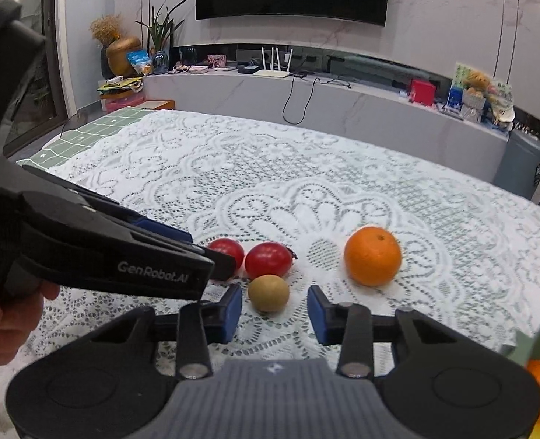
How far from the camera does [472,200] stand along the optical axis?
314mm

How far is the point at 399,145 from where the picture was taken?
1314 mm

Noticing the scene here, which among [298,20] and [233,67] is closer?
[298,20]

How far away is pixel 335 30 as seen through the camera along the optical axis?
130.2 centimetres

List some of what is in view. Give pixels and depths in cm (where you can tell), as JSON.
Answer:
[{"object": "orange", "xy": [372, 256], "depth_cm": 18.8}, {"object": "kiwi", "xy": [269, 293], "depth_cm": 17.7}, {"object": "green checked mat", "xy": [92, 132], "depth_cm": 48.9}, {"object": "red fruits", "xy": [226, 249]}]

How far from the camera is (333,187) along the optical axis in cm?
31.7

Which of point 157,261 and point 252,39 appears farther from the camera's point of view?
point 252,39

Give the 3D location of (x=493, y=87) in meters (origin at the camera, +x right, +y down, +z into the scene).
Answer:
(1.247, -0.758, 1.035)

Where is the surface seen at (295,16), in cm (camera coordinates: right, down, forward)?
(14.5, -121.6, 131.8)

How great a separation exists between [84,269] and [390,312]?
0.20 m

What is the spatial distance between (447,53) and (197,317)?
1.73 metres

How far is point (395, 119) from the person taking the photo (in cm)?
125.5

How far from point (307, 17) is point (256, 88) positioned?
0.56 m

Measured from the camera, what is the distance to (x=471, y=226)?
268 mm

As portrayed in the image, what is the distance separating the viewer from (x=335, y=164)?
0.36 metres

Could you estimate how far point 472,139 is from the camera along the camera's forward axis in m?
1.10

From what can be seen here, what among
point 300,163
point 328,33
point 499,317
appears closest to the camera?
point 499,317

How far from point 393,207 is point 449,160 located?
1278mm
